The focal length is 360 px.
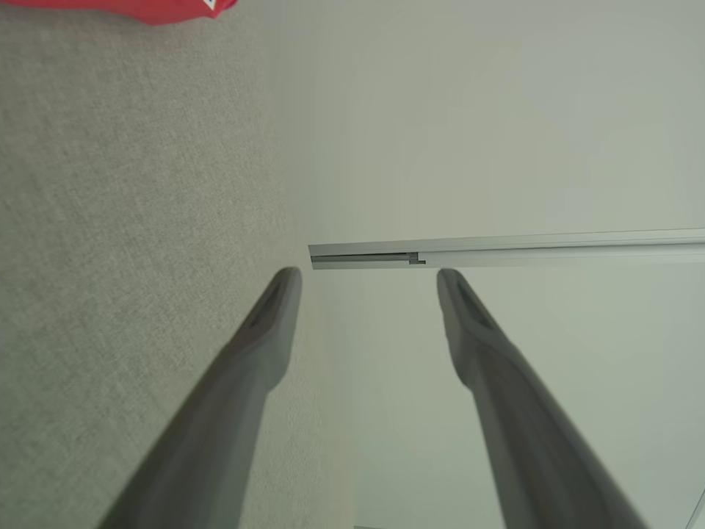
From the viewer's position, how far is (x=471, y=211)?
0.695m

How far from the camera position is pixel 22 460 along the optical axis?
0.425 feet

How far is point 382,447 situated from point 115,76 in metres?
1.099

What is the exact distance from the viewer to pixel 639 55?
1.732 ft

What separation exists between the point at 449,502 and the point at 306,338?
3.357 feet

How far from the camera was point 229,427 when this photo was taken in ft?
0.219

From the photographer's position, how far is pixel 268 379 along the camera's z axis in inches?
3.28

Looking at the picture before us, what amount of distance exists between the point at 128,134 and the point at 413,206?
58.5 centimetres

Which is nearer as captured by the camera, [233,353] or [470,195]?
[233,353]

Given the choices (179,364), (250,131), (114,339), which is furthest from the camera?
(250,131)

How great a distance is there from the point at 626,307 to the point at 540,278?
0.600 feet

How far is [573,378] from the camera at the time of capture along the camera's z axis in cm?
76.2

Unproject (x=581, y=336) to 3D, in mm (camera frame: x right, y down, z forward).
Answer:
(489, 154, 731)

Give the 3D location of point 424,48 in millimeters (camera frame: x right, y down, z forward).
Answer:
(119, -362, 579)

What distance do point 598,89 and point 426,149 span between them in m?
0.306

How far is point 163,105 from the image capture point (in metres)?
0.196

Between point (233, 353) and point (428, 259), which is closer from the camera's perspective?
point (233, 353)

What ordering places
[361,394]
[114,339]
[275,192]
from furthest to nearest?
[361,394], [275,192], [114,339]

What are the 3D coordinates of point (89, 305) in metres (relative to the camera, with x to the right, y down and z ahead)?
(-0.108, 0.017, 0.153)

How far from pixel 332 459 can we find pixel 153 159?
42.9 cm

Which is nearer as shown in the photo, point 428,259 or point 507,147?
point 507,147

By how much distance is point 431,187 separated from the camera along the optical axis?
68.6 centimetres

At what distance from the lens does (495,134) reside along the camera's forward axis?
621mm
